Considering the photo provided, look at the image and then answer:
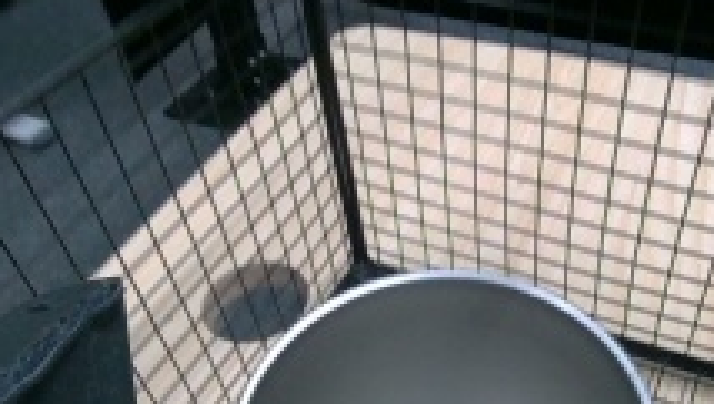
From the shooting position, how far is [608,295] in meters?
0.317

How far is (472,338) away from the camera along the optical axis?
17.9cm

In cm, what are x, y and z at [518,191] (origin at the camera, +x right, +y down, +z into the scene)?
(8.5, -0.5, 37.7)

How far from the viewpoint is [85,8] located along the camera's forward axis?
2278 mm

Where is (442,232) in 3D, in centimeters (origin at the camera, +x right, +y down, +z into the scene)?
(4.3, 1.6, 36.2)

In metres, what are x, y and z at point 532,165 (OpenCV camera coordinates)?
(0.097, -0.020, 0.395)

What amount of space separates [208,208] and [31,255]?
1.166 metres

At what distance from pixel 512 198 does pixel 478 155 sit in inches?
1.81

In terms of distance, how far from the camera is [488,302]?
0.169 metres

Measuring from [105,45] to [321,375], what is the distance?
0.097m

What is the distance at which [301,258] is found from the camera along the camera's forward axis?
1.164ft

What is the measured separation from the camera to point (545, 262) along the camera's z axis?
33.5 cm

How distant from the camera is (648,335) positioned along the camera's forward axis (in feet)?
0.971

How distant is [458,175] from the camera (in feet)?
1.302

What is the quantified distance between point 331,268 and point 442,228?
5.9cm

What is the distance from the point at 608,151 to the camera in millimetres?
394
